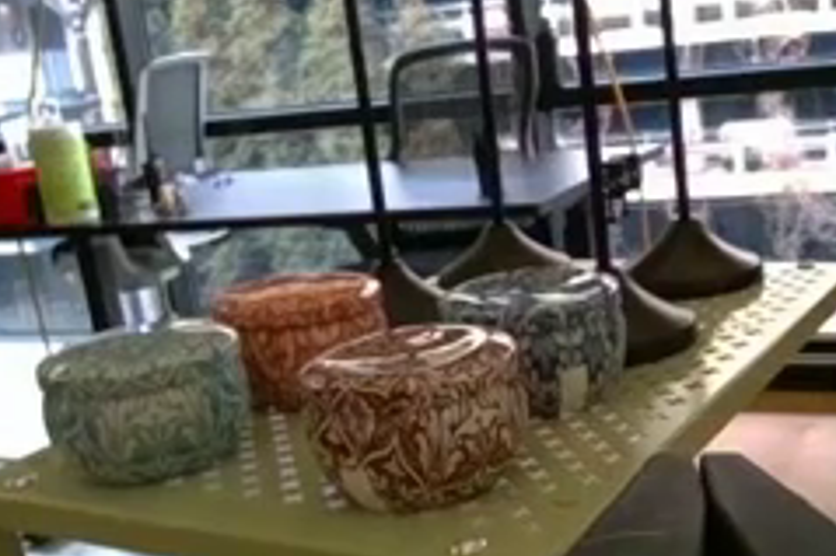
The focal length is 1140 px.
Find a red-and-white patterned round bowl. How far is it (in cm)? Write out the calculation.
Position in the image: (414, 396)
Edge pixels: (309, 436), (527, 400)
Span in the image = sqrt((527 - 309)^2 + (436 - 400)^2) = 221 px
Physical span ≈ 5.9 cm
Depth = focal length * physical span / span in the image = 1140 * 5.9 / 221 = 30.4 cm
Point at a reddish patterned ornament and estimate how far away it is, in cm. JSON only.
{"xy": [299, 312], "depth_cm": 38.9}
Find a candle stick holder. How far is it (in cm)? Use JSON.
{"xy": [655, 340], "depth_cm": 41.8}
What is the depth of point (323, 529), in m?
0.299
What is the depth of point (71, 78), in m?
3.769
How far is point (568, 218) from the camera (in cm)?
229.2
